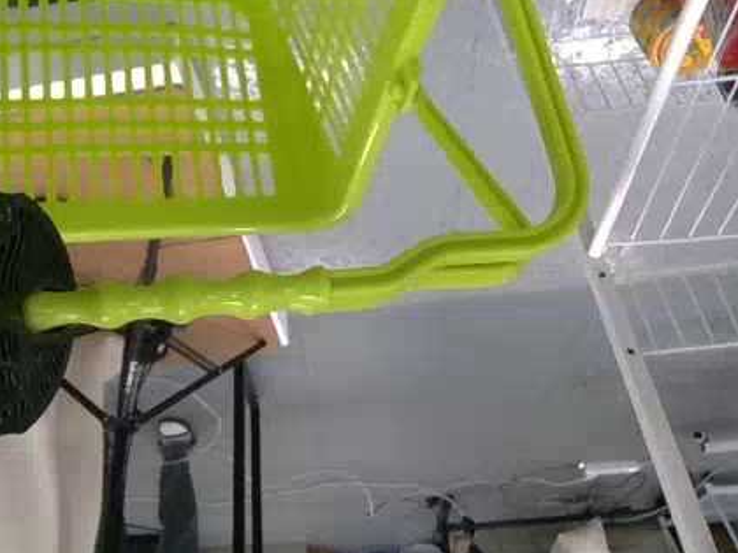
How far is the surface at (522, 188) away from the surface at (642, 532), in centimeters?
Answer: around 244 centimetres
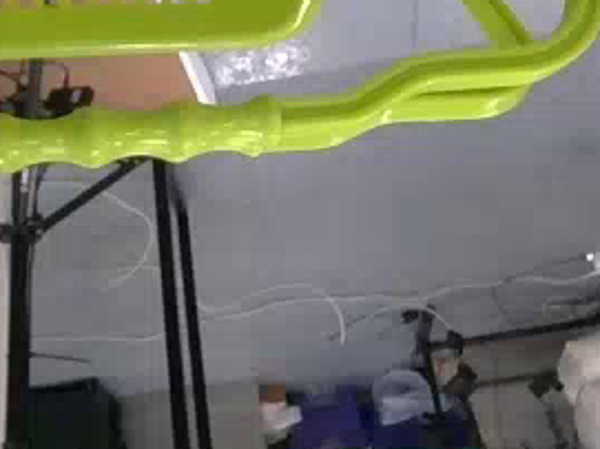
How far is the surface at (594, 191) away from the surface at (1, 299), in centimeters?
Answer: around 169 centimetres
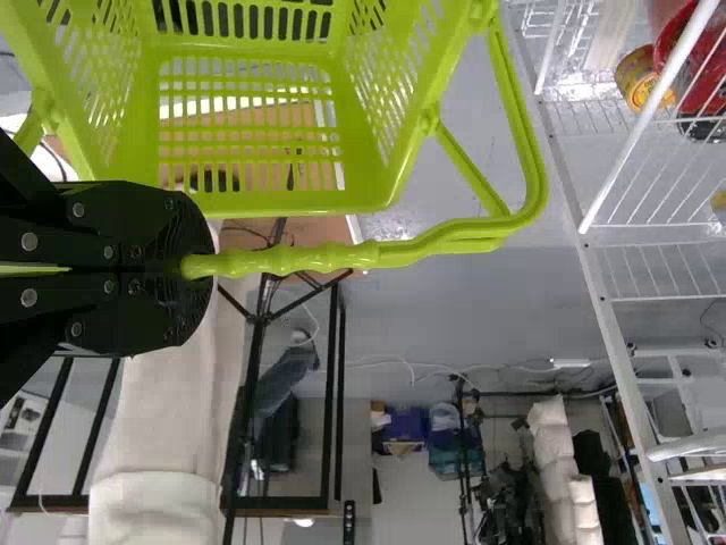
How far is the surface at (467, 348) away from the surface at (517, 365), in centimeters?
Answer: around 43 centimetres
